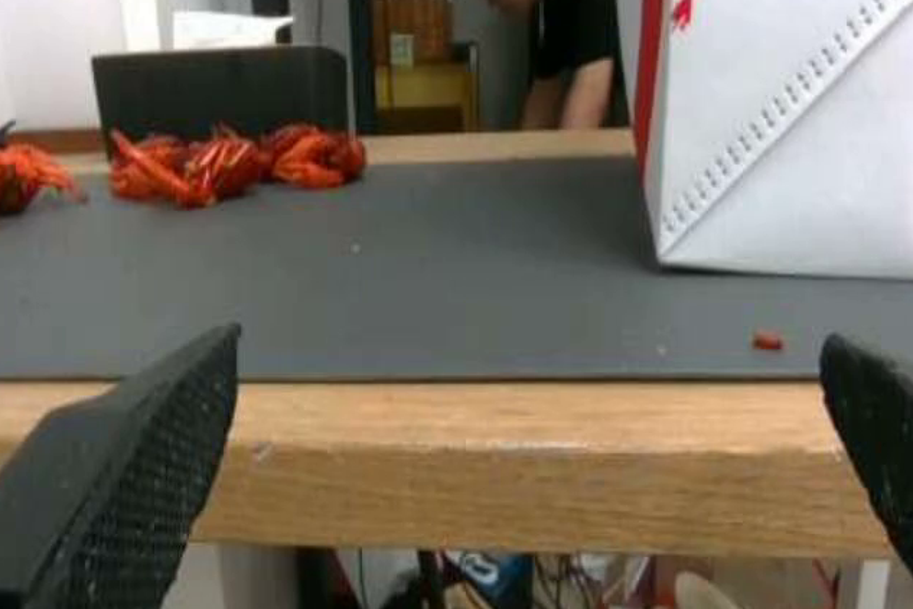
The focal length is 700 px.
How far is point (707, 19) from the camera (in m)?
0.25
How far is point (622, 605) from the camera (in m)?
0.95
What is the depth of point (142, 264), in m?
0.32
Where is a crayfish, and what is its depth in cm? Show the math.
Position in the image: (170, 168)
Opposite edges: (111, 171), (366, 157)
Size in the image = sqrt((366 - 111)**2 + (171 - 157)**2) = 255 px
Physical size ~ 18.3 cm
Distance from the camera = focal length * physical size / size in the image = 700 * 18.3 / 255 = 50.2 cm
